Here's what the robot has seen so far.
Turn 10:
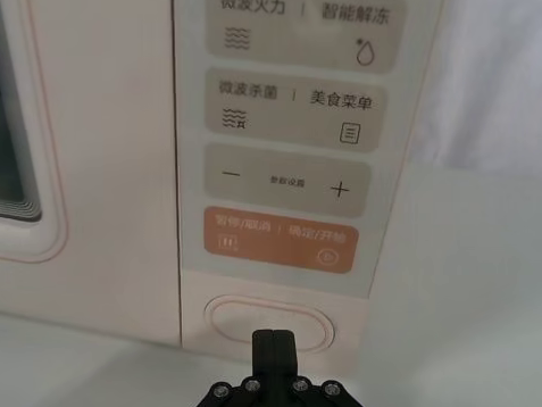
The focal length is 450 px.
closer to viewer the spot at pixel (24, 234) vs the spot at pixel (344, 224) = spot at pixel (344, 224)
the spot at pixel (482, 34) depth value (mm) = 460
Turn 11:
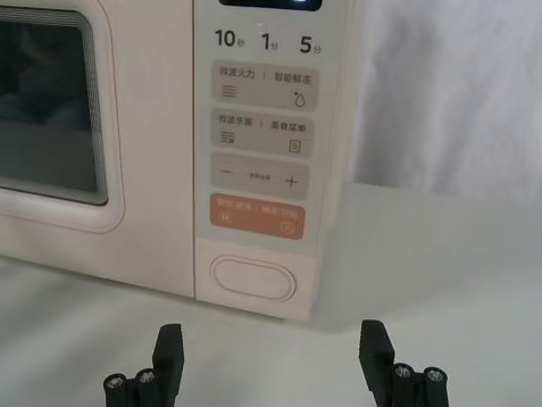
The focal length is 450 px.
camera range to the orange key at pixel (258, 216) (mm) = 272
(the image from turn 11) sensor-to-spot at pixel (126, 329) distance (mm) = 299
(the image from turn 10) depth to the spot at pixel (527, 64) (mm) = 467
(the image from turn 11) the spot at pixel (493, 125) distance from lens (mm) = 572
